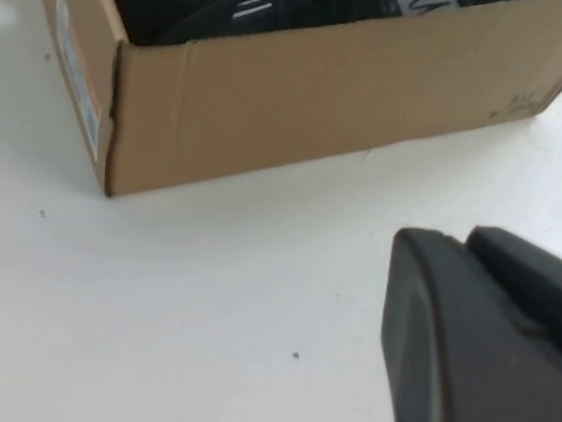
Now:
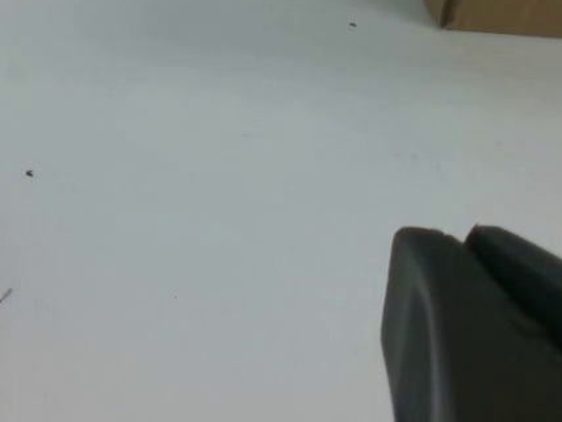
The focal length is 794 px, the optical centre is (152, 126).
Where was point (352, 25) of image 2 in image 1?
[42, 214]
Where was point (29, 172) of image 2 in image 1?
out of view
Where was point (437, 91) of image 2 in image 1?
[106, 262]
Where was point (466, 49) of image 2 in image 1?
[127, 212]
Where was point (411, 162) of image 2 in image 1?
[88, 340]
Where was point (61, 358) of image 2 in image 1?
out of view
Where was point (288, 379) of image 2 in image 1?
out of view
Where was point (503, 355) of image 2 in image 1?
on the gripper
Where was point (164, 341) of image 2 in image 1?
out of view
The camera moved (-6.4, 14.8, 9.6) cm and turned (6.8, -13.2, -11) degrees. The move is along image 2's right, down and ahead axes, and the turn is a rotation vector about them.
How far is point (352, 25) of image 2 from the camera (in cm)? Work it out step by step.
Same point in image 1: (42, 214)
Lens distortion: small
Without the rotation = (42, 214) rotated by (-6.8, 13.2, 11) degrees = (200, 304)
Shift in y = 304 − 25 = 279 px
Pixels from centre = 304 − 126 = 178 px
Depth = (focal length × move down − pixels from centre × move ahead) / shift = (794 × 14.8 − 178 × 9.6) / 279 = (11751.2 − 1708.8) / 279 = 10042.4 / 279 = 36.0 cm
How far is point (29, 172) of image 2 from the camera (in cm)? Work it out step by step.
Same point in image 1: out of view, so can't triangulate
Depth ≈ 29.1 cm
